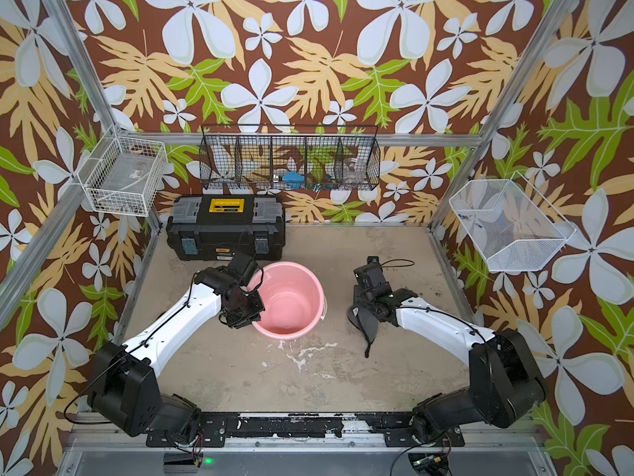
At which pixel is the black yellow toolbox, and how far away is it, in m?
(202, 227), 0.983 m
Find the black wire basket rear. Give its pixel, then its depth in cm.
(272, 155), 98.8 cm
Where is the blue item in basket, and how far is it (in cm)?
(294, 179), 96.2 cm
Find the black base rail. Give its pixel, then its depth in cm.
(212, 430), 75.4 cm
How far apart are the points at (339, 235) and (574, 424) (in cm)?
83.6
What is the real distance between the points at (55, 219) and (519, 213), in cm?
119.8
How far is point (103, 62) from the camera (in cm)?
79.8
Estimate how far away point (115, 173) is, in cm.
87.8
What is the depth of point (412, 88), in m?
0.84
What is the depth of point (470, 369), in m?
0.46
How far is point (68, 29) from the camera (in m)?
0.72
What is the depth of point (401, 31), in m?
0.74
